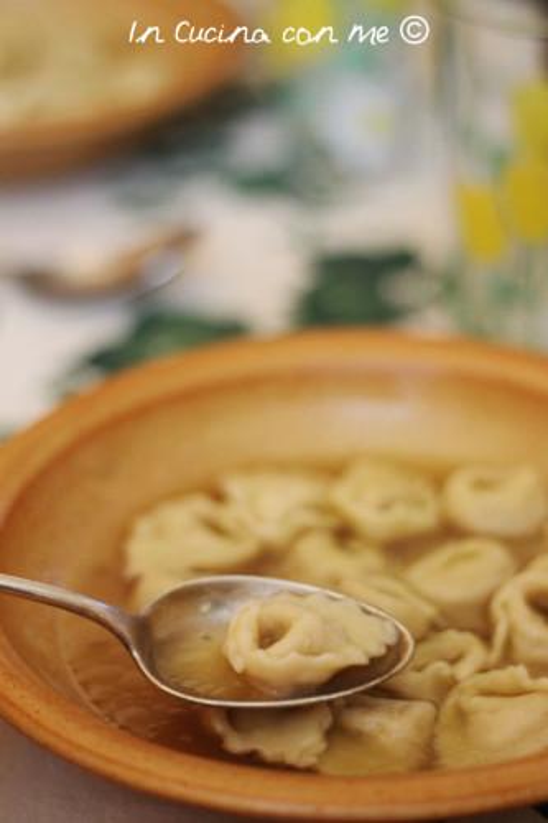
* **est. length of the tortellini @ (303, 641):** 4.5cm
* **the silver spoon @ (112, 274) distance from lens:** 75.1cm
